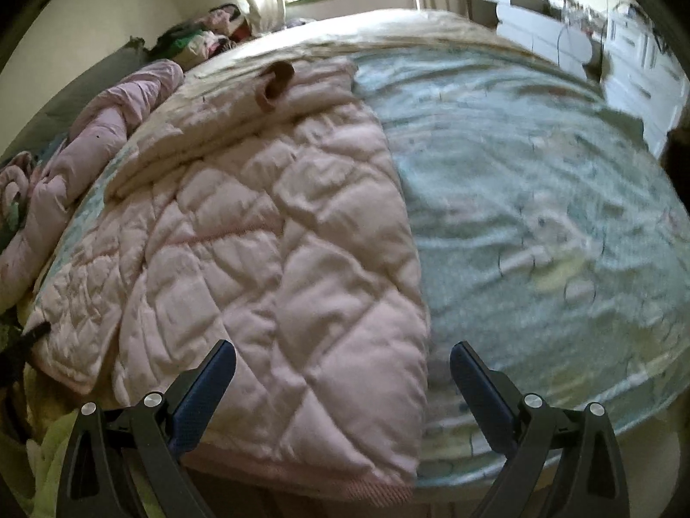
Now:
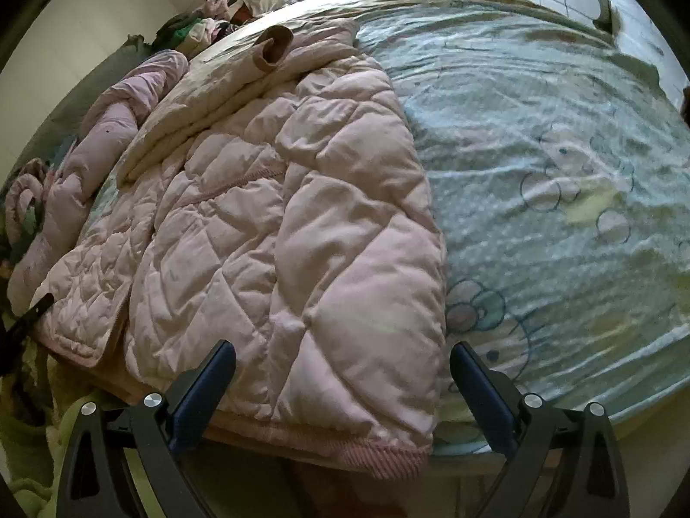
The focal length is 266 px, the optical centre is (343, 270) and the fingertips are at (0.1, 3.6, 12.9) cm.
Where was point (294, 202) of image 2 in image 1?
[295, 265]
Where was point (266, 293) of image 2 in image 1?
[267, 348]
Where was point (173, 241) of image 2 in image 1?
[168, 281]
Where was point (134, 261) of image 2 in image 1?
[124, 290]
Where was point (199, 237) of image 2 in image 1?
[197, 282]
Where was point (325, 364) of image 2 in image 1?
[328, 419]
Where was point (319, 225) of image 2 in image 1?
[321, 294]
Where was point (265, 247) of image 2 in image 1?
[265, 302]
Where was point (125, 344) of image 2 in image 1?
[114, 373]
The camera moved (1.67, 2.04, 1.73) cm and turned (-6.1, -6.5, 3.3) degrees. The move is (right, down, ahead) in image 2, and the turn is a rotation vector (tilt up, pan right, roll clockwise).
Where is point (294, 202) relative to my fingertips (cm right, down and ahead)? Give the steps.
Same point in image 1: (295, 265)
Lens distortion: small
Without the rotation = (295, 265) rotated by (6.1, 6.5, -3.3) degrees = (324, 239)
Parallax in y = 239 − 202 = 37 px
Pixels from centre = 239 − 270 = -31 px
Depth = (focal length × move down − pixels from centre × move ahead) ÷ parallax = (266 × 2.04 − (-31) × 1.73) ÷ 37 = (542.64 − (-53.63)) ÷ 37 = 596.27 ÷ 37 = 16.1 cm
Right of the camera ≈ -3.1 cm
Down from the camera ≈ -4.3 cm
Offset = (right, down, depth) − fingertips = (-3.1, -4.3, 16.1) − (0.1, 3.6, 12.9) = (-3.2, -7.9, 3.2) cm
Is that point where the fingertips would close? no
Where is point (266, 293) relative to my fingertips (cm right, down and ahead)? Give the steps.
Same point in image 1: (267, 348)
Lens distortion: small
Without the rotation = (267, 348) rotated by (6.1, 6.5, -3.3) degrees = (304, 320)
Parallax in x = 304 − 266 = 38 px
Pixels from centre = 304 − 343 = -39 px
Depth = (focal length × move right − pixels from centre × move ahead) ÷ parallax = (266 × 1.67 − (-39) × 1.73) ÷ 38 = (444.22 − (-67.47)) ÷ 38 = 511.69 ÷ 38 = 13.5 cm
Right of the camera = (x − centre x) × depth ÷ focal length = (266 − 343) × 13.5 ÷ 266 = -3.9 cm
Down from the camera = (y − centre y) × depth ÷ focal length = (293 − 270) × 13.5 ÷ 266 = 1.2 cm
Offset = (right, down, depth) − fingertips = (-3.9, 1.2, 13.5) − (0.1, 3.6, 12.9) = (-4.0, -2.4, 0.6) cm
Is that point where the fingertips would close? no
